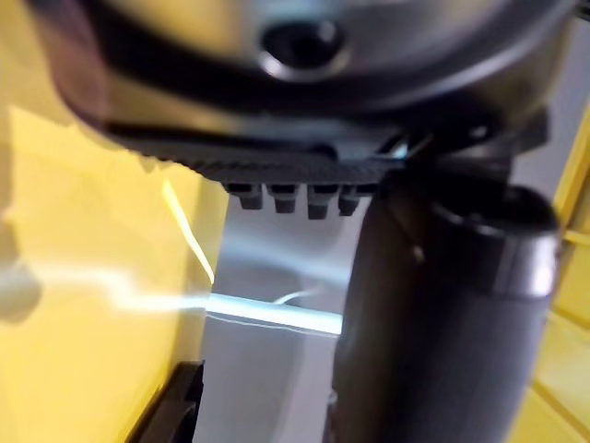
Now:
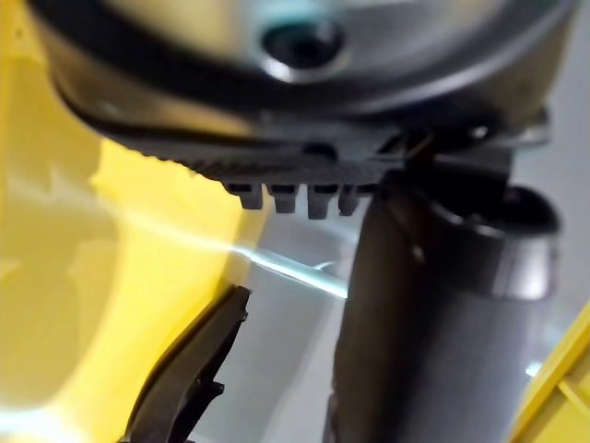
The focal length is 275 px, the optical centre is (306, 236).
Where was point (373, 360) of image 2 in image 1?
on the gripper
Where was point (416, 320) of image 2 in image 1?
on the gripper
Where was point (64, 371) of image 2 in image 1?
out of view
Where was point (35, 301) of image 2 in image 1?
out of view
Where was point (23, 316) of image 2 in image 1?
out of view
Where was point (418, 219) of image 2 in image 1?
on the gripper
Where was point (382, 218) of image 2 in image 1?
on the gripper
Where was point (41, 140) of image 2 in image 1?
out of view
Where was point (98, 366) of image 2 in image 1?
out of view
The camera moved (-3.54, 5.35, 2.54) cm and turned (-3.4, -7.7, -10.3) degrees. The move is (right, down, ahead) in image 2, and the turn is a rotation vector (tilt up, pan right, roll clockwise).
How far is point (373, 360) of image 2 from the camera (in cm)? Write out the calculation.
Same point in image 1: it moves with the camera, so can't triangulate
Depth by eye: about 6.1 cm
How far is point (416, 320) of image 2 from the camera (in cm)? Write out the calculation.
Same point in image 1: it moves with the camera, so can't triangulate
Depth by eye: about 5.2 cm
